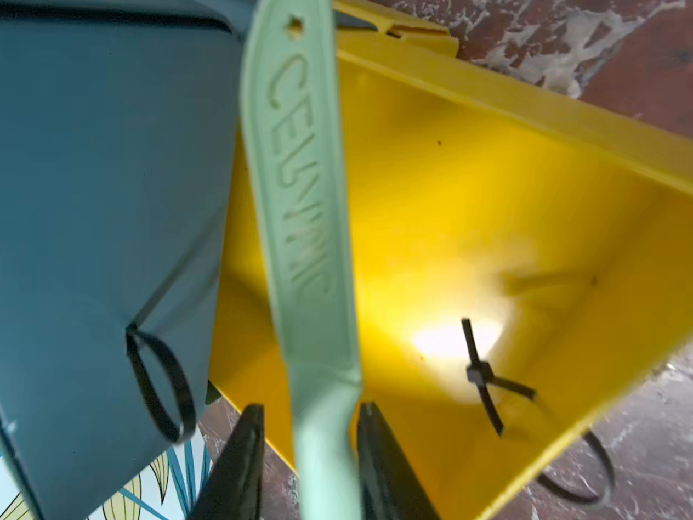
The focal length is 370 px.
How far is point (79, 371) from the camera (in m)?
0.11
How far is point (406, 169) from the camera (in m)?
0.16
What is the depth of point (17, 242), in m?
0.08
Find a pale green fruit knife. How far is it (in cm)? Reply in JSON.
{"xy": [290, 83], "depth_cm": 6.9}
